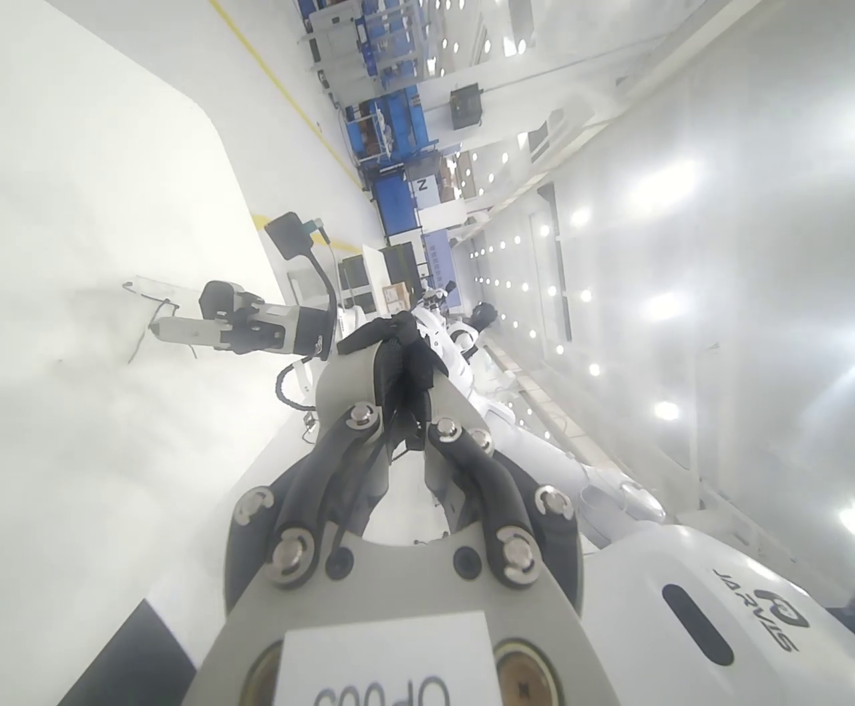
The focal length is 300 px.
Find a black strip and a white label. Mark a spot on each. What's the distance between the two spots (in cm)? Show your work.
Black strip: at (708, 638), depth ≈ 28.9 cm
White label: at (437, 660), depth ≈ 4.7 cm
Gap in the image plane ≈ 36.5 cm
Depth gap = 28.9 − 4.7 = 24.2 cm
Distance = √(gap in the image plane² + depth gap²) = √(36.5² + 24.2²) = 43.8 cm
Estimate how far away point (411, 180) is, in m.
5.556
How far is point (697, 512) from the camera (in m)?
4.134
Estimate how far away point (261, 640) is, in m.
0.050
